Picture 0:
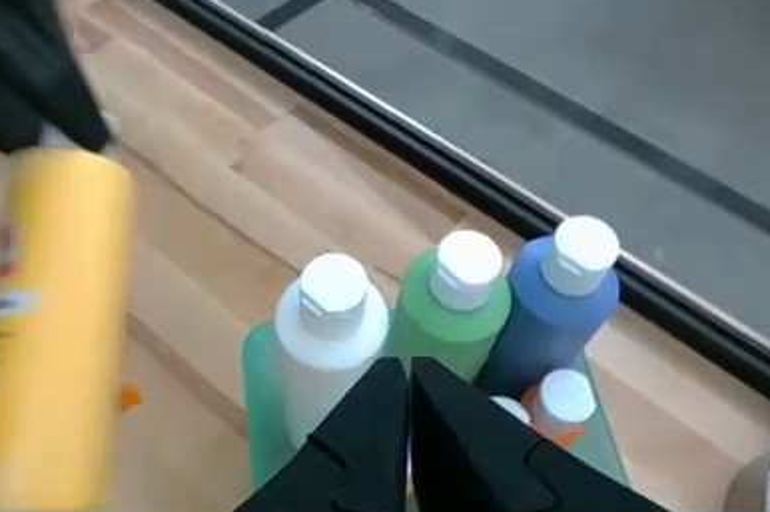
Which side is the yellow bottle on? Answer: left
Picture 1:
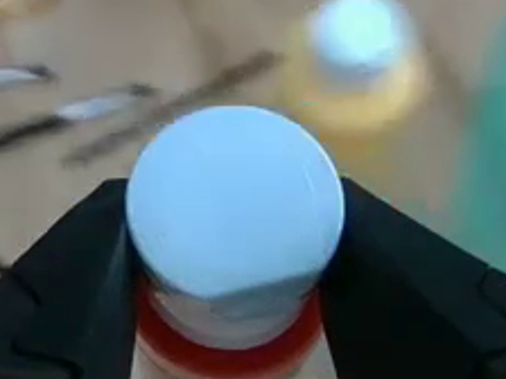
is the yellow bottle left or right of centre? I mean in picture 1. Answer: right
